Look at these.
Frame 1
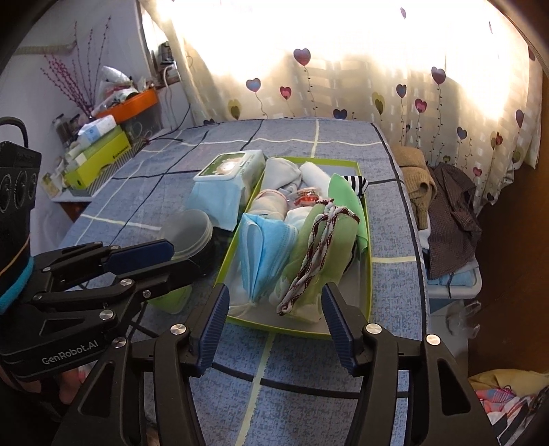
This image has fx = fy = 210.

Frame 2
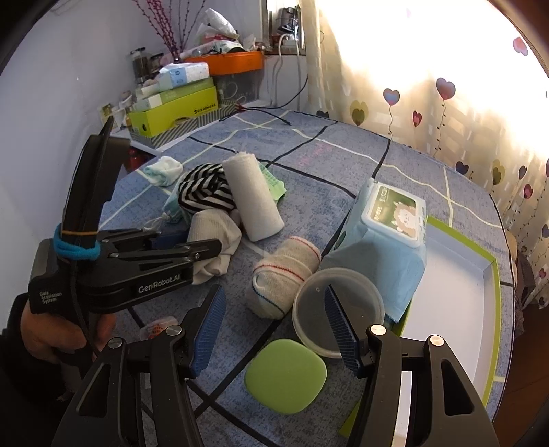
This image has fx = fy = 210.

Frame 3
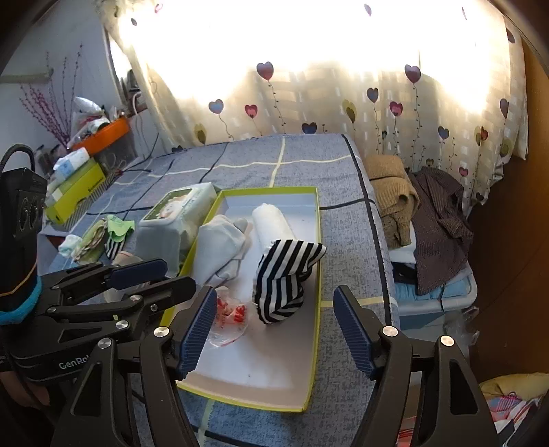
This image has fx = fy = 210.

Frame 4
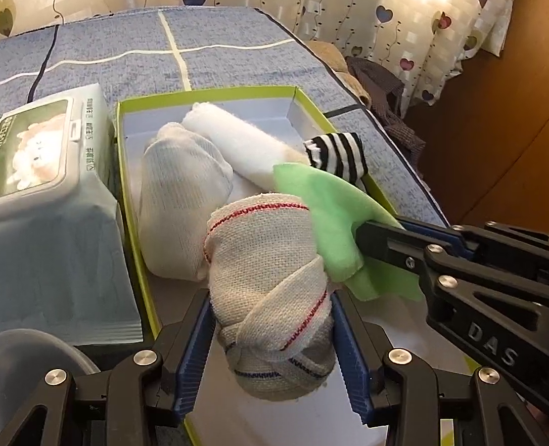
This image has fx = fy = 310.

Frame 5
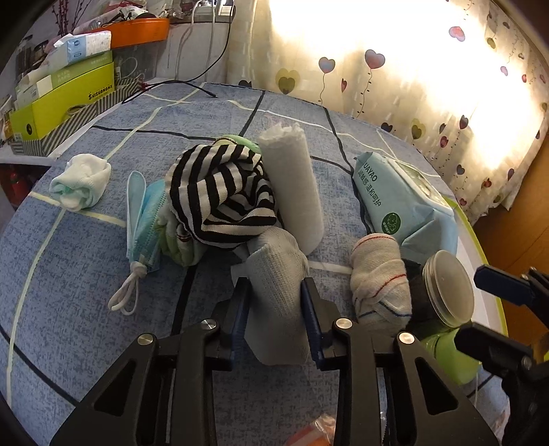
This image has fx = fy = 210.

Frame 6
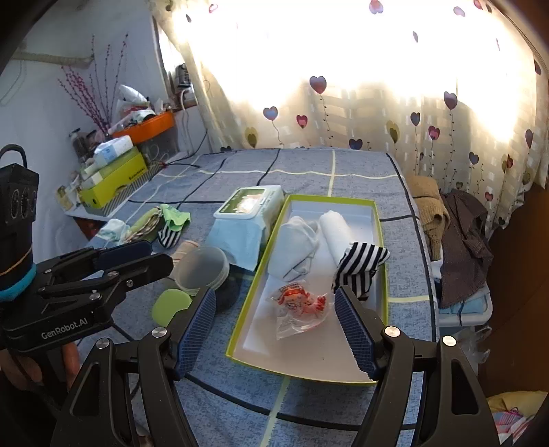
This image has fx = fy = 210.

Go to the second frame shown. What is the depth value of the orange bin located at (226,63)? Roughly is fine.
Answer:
50 centimeters.
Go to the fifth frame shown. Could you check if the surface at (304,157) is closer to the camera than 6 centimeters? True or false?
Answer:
False.
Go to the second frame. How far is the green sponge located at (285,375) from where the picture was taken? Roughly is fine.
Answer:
Roughly 11 centimeters.
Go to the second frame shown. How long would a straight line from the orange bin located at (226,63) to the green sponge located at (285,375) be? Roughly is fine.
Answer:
Close to 76 centimeters.
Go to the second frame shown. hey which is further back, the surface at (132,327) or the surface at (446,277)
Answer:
I'd go with the surface at (446,277).
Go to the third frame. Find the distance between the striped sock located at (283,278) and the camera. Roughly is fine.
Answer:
That's 20 centimeters.
